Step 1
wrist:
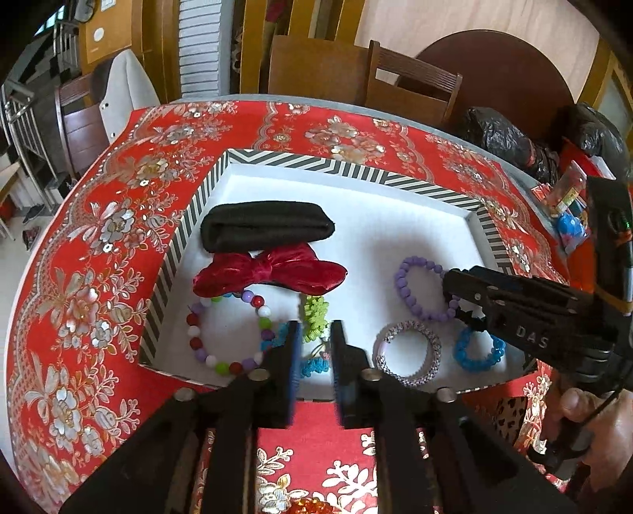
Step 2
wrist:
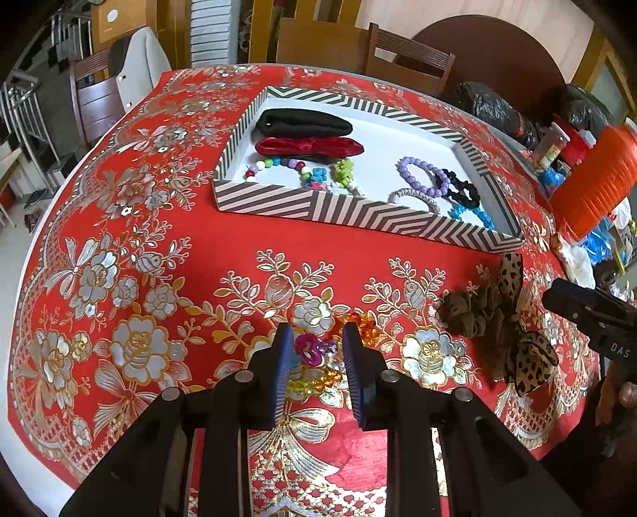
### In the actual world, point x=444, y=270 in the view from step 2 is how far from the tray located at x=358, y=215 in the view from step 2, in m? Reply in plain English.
Best guess: 0.098 metres.

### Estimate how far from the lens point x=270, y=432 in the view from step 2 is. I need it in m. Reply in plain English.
Maybe 0.124 metres.

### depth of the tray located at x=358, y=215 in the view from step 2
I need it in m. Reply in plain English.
Depth: 0.195 metres.

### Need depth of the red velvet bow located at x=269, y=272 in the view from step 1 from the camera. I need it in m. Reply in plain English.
Somewhere near 0.175 metres.

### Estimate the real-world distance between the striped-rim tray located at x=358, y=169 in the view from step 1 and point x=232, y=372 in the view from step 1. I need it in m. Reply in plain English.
They're about 0.231 metres apart.

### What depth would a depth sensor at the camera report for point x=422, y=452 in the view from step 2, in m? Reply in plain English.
Around 0.044 metres.

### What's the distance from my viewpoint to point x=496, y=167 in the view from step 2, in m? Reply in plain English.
Approximately 0.375 metres.

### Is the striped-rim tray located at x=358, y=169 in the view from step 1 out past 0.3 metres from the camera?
no

